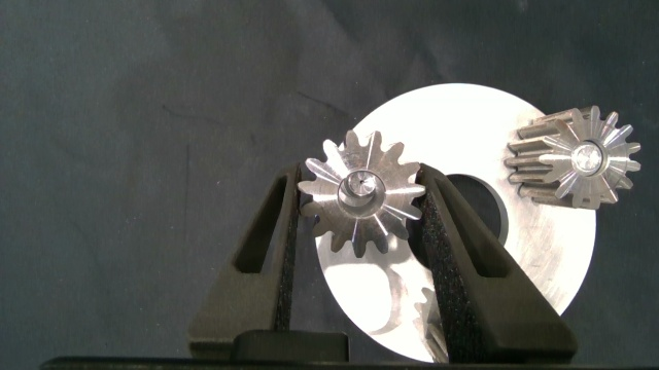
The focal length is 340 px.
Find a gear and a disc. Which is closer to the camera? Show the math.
Gear: at (362, 189), depth ≈ 11.0 cm
Disc: at (454, 121), depth ≈ 15.8 cm
Depths: 11.0 < 15.8
Answer: gear
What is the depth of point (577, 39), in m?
0.167
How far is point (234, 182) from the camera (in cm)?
16.6
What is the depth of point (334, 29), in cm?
16.5
